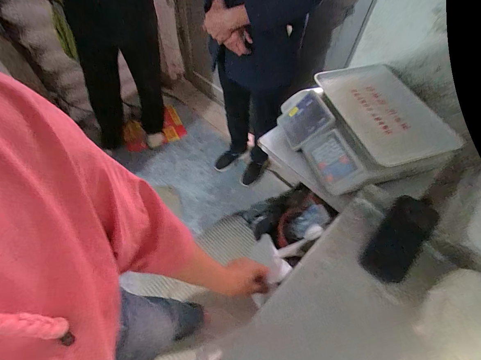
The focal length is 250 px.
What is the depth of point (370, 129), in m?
0.572
